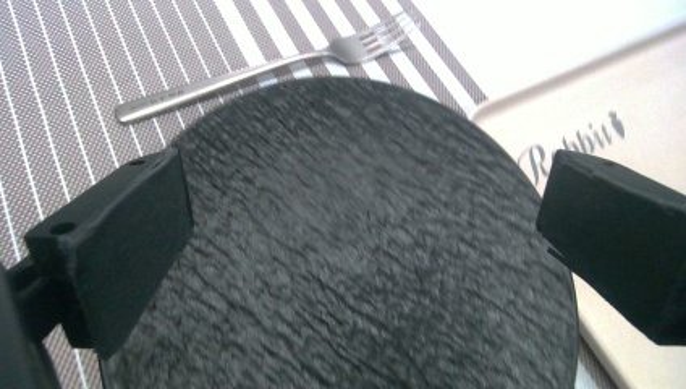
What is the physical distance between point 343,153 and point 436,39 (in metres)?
0.13

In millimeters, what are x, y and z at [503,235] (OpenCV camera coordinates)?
(81, 21, 177)

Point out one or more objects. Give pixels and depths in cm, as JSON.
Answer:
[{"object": "silver fork", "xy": [267, 65], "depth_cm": 22.1}]

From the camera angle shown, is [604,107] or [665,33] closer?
[604,107]

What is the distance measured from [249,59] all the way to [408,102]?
105 millimetres

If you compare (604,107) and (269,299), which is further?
(604,107)

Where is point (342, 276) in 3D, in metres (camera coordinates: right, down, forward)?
(0.000, 0.038, 0.164)

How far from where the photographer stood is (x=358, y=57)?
9.24 inches

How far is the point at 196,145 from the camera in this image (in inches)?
6.66

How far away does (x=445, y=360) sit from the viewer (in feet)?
0.50

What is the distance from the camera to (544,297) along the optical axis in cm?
16.4

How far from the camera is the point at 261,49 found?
227mm

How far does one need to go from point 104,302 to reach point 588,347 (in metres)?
0.21

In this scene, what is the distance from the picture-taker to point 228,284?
0.505 feet

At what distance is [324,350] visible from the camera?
0.497ft

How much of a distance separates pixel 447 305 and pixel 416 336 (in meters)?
0.02

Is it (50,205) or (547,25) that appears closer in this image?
(50,205)

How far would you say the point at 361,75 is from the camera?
229 mm
